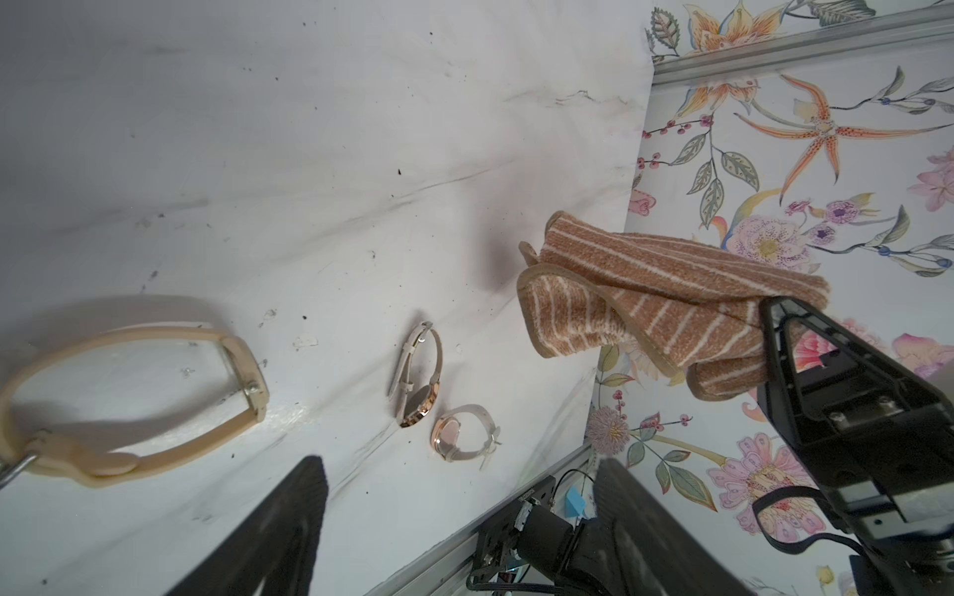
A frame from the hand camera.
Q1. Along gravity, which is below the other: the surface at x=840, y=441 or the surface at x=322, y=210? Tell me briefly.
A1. It's the surface at x=322, y=210.

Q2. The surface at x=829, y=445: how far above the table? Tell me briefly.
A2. It's 230 millimetres up.

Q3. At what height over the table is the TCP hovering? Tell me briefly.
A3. The tips are 128 millimetres up.

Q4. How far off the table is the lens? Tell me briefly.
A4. It's 177 millimetres up.

